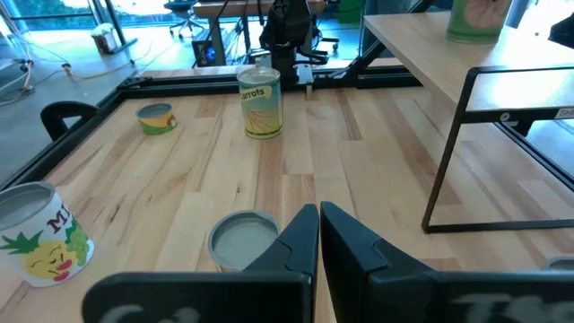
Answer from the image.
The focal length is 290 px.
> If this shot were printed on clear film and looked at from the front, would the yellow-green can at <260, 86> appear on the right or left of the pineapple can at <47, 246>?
right
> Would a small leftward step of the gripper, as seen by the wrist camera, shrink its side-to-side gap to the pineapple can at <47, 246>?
yes
